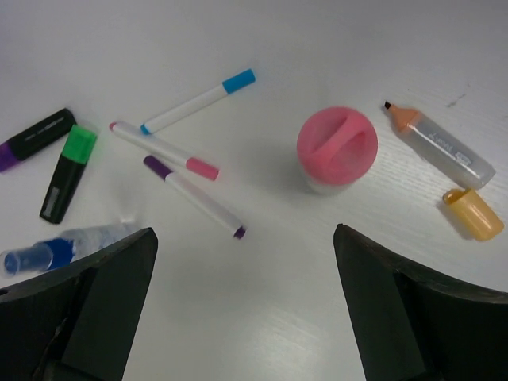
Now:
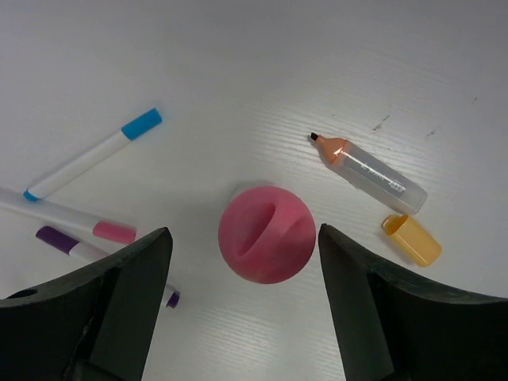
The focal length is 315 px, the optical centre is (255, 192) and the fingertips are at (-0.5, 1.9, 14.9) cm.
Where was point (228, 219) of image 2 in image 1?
[306, 129]
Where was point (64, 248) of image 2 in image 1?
[162, 175]
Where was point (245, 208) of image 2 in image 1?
[321, 119]
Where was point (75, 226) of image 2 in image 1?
[173, 159]
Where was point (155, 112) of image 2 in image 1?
[251, 72]
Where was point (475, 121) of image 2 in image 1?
out of view
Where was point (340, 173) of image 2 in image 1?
[408, 142]
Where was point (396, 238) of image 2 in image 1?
[456, 210]
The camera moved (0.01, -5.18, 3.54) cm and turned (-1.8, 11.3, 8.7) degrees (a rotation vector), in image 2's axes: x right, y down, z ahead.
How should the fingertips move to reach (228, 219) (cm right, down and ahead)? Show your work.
In image 1: (306, 129)
Lens distortion: small
Corrected for the turn = (306, 129) rotated by (1.8, -11.3, -8.7) degrees = (233, 117)
Parallax in y = 117 - 219 = -102 px
Pixels from centre = 117 - 192 = -75 px
Depth = (focal length × move down - pixels from centre × move ahead) / parallax = (315 × (-5.18) - (-75) × 3.54) / (-102) = (-1631.7 - (-265.5)) / (-102) = -1366.2 / (-102) = 13.4 cm
Right of the camera = (x - centre x) × depth / focal length = (228 - 255) × 13.4 / 315 = -1.1 cm
Down from the camera = (y - centre y) × depth / focal length = (219 - 192) × 13.4 / 315 = 1.1 cm
From the fingertips = (right, down, depth) - fingertips = (-1.1, 1.1, 13.4) - (-0.5, 1.9, 14.9) = (-0.6, -0.8, -1.5) cm
Between the fingers? maybe
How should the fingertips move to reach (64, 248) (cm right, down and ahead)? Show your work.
In image 1: (162, 175)
Lens distortion: small
Corrected for the turn = (162, 175) rotated by (1.8, -11.3, -8.7) degrees = (87, 184)
Parallax in y = 184 - 248 = -64 px
Pixels from centre = 184 - 192 = -8 px
Depth = (focal length × move down - pixels from centre × move ahead) / parallax = (315 × (-5.18) - (-8) × 3.54) / (-64) = (-1631.7 - (-28.32)) / (-64) = -1603.38 / (-64) = 25.1 cm
Right of the camera ≈ -15.5 cm
Down from the camera ≈ 4.4 cm
From the fingertips = (right, down, depth) - fingertips = (-15.5, 4.4, 25.1) - (-0.5, 1.9, 14.9) = (-15.0, 2.5, 10.2) cm
Between the fingers? no
